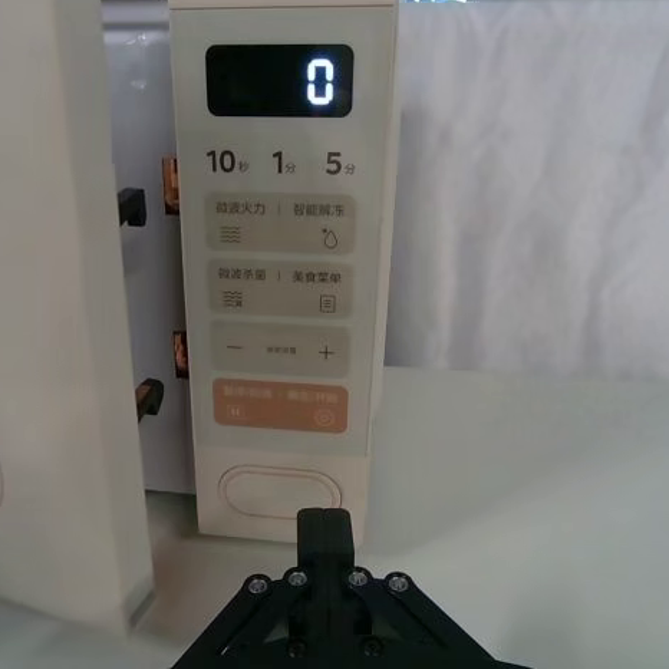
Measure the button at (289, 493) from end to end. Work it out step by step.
Physical size ≈ 5.8 cm
Edge pixels: (218, 489), (340, 496)
Size in pixels = √((340 - 218)² + (496 - 489)²) = 122 px
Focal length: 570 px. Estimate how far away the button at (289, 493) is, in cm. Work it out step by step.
Distance from the camera = focal length · physical size / size in pixels = 570 · 5.8 / 122 = 27.1 cm
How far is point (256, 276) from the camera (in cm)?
23.0
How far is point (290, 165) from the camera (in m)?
0.21
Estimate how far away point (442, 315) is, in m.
0.57
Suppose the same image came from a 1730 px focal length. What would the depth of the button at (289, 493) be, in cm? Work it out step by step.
Distance from the camera = focal length · physical size / size in pixels = 1730 · 5.8 / 122 = 82.2 cm
